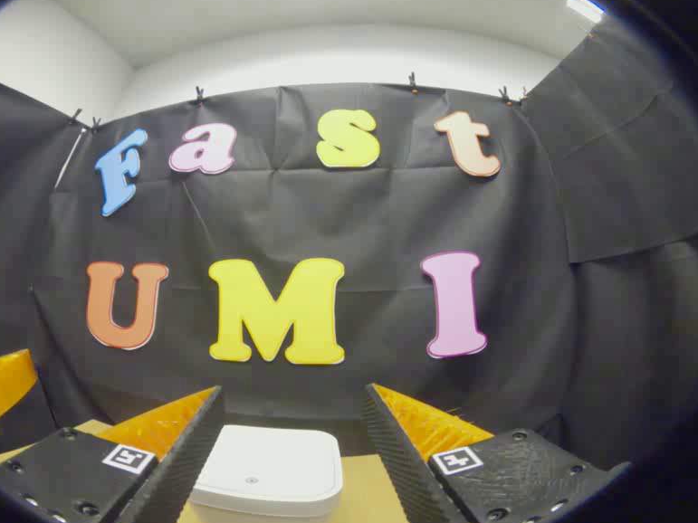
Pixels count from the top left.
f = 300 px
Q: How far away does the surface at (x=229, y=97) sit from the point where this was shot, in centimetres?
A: approx. 85.6 cm
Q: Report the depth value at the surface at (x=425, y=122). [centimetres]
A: approx. 85.7 cm
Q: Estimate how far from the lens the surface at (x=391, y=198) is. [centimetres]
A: approx. 78.7 cm
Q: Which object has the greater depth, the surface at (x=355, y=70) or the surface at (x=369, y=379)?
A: the surface at (x=355, y=70)
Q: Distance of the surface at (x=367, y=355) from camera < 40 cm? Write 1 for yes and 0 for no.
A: 0
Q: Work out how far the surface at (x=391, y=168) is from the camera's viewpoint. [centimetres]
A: approx. 81.0 cm
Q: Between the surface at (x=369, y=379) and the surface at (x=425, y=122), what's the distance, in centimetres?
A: approx. 90.8 cm
